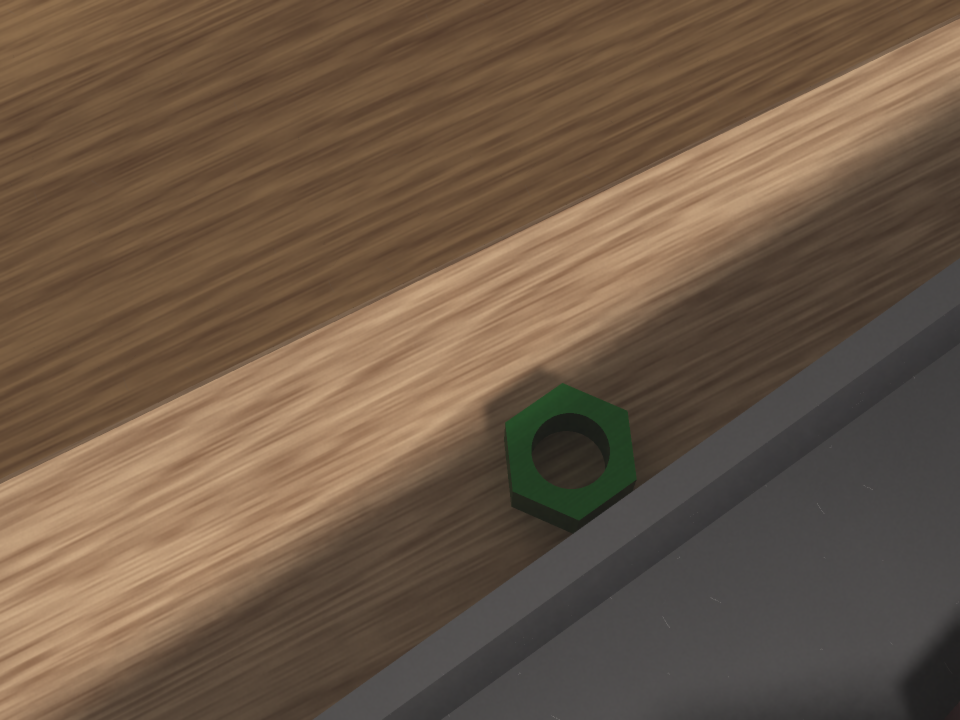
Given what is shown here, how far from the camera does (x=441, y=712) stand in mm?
414

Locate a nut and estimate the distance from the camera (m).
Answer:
(581, 420), 0.442 m

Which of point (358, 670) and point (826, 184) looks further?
point (826, 184)

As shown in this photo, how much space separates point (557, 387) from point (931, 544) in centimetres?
10.7

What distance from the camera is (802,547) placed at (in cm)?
44.1

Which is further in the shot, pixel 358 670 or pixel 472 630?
pixel 358 670

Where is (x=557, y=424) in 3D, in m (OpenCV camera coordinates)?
(0.021, 0.017, 0.446)

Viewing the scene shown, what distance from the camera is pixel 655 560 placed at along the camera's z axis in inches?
17.02

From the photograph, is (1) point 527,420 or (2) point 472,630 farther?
(1) point 527,420

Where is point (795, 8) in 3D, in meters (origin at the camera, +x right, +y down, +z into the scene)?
(0.260, -0.290, 1.389)

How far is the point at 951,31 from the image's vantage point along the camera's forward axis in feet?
1.62

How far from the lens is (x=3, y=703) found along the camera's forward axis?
16.94 inches

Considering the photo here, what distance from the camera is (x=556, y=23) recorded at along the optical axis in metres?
1.38

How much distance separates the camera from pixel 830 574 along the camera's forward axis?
1.440ft

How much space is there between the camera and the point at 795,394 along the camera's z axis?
379 mm

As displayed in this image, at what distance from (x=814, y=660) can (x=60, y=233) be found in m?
1.00

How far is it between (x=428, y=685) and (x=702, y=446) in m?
0.08
